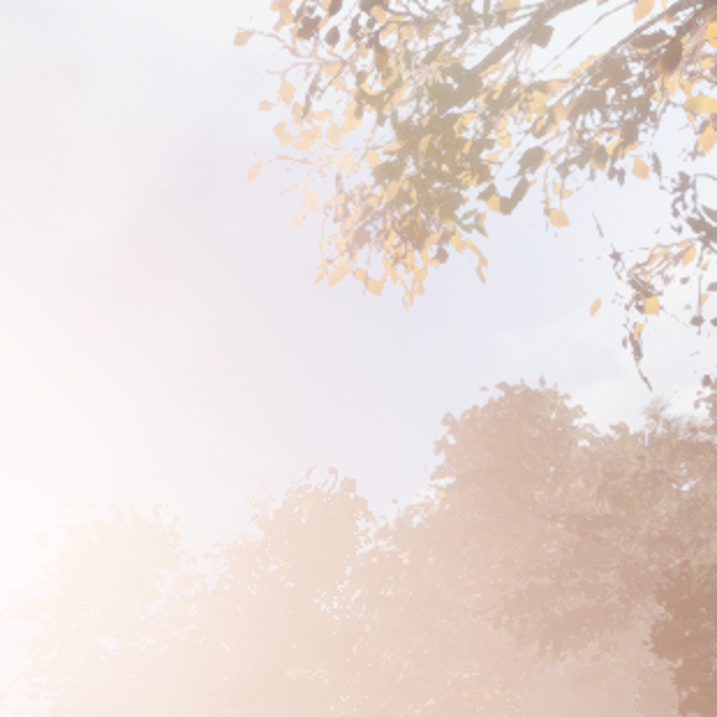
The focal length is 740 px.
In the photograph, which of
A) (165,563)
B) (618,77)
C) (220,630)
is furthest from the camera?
(165,563)

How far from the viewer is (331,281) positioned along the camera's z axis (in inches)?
1112

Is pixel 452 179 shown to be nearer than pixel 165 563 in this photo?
Yes

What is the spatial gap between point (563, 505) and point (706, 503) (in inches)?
371

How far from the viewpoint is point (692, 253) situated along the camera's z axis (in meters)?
24.1

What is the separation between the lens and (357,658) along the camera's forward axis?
60964 mm

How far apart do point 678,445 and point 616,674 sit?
3022 cm

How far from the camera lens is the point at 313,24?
73.5 ft

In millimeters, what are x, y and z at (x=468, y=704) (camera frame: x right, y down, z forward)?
(9797, 32967, 78830)

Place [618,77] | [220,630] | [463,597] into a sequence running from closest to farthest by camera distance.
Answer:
1. [618,77]
2. [220,630]
3. [463,597]

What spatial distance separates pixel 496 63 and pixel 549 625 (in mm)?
39785

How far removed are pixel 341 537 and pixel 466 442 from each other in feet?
66.1

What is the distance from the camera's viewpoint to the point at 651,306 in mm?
24643

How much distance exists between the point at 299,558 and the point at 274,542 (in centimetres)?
335

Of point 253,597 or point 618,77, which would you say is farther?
point 253,597

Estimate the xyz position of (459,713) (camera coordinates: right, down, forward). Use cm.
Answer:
(860, 3272, 7613)

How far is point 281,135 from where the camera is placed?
75.9 feet

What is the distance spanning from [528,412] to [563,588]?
1251cm

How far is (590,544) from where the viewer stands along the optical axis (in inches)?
2053

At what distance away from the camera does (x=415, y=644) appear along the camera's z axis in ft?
228

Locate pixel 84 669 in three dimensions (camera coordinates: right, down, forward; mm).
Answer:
(-24249, 26805, 65158)

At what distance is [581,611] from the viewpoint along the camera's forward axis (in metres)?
52.6
